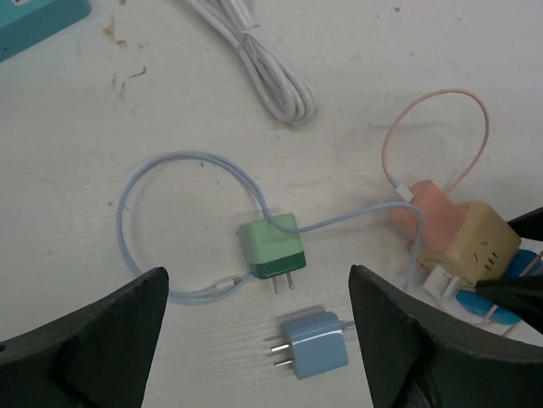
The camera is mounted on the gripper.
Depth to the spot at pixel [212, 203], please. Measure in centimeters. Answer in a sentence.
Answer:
Looking through the camera, the spot at pixel [212, 203] is about 30.0 cm away.
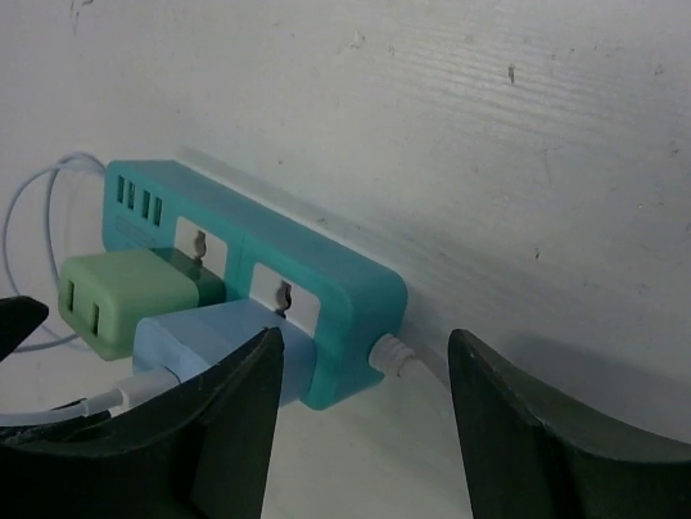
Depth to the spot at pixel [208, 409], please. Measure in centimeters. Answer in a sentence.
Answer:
Looking through the camera, the spot at pixel [208, 409] is about 8.7 cm away.
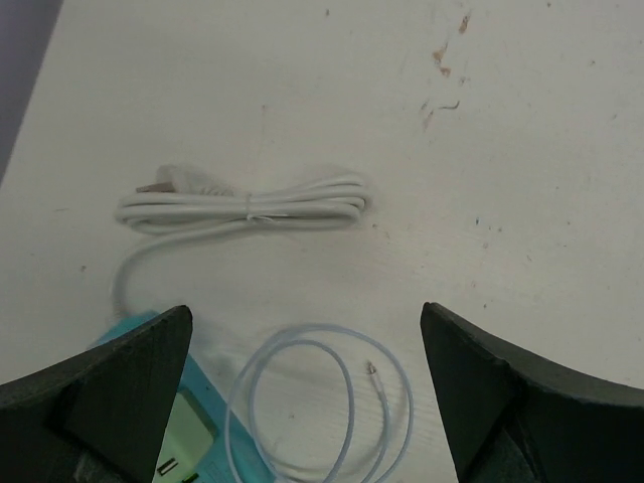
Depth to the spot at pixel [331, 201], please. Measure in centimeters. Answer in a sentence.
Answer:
Looking through the camera, the spot at pixel [331, 201] is about 29.5 cm away.
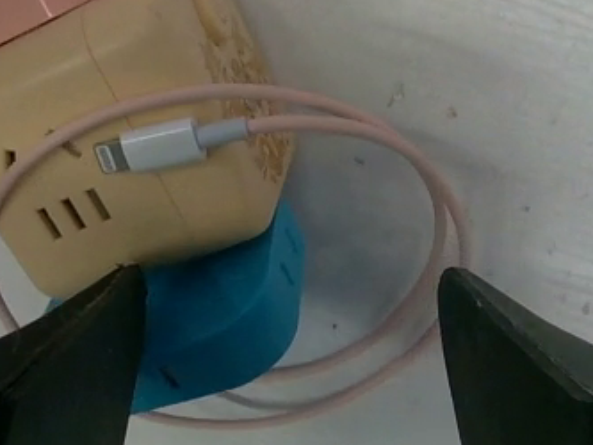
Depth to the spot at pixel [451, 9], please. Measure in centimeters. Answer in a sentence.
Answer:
Looking through the camera, the spot at pixel [451, 9] is about 17.5 cm away.
